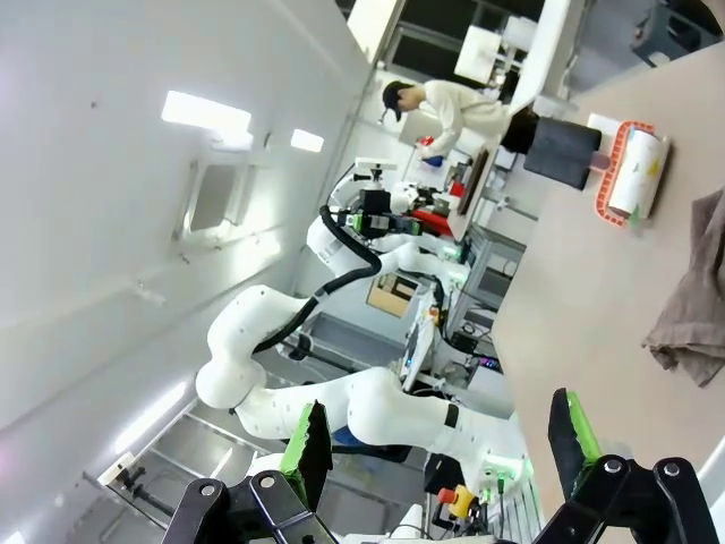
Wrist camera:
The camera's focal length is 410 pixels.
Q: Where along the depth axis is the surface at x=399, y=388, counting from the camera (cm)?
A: Depth: 81.1 centimeters.
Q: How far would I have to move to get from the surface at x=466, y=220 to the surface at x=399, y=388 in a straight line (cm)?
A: That's roughly 140.8 centimeters.
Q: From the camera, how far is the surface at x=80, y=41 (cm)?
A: The camera is 123.2 centimeters from the surface at x=80, y=41.
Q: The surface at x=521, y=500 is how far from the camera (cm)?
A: Looks like 66.3 centimeters.
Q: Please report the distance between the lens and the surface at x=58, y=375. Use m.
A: Looks like 1.858 meters.
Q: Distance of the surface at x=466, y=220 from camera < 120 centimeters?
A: No.
